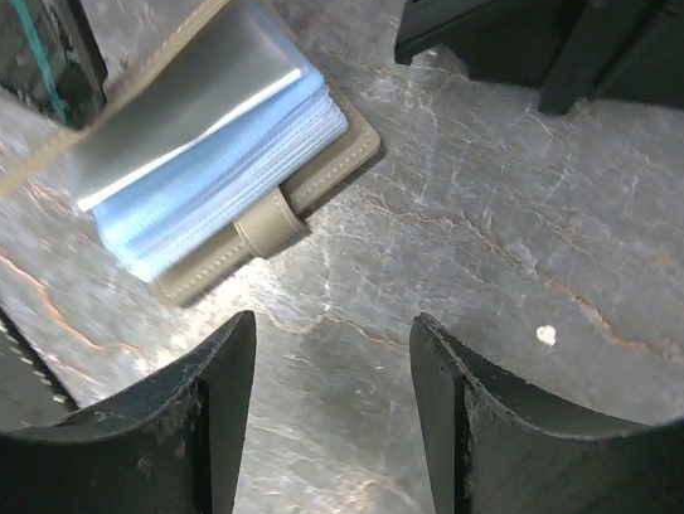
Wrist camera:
How much farther from the camera is pixel column 529, row 379 than pixel column 474, row 25 (m)? Number only.
Answer: 0.035
What's the distance between pixel column 27, row 100 and pixel column 320, row 43 (m)? Number only.
Answer: 0.112
What's the distance to pixel column 175, row 383 from the camera position (m)? Number only.
Answer: 0.093
Assess if pixel column 432, row 237 is at a larger distance from the camera than pixel column 27, row 100.
Answer: Yes.
Tell me how far into the scene pixel column 653, row 115 sits, measured from the camera. Report lengths in m. Number only.
Answer: 0.176
How far away does pixel column 320, row 43 sit from the point where this was shot (m)? Number only.
Answer: 0.197
need distance pixel column 474, row 25 to pixel column 175, row 383
Report lengths in m. Number only.
Answer: 0.120
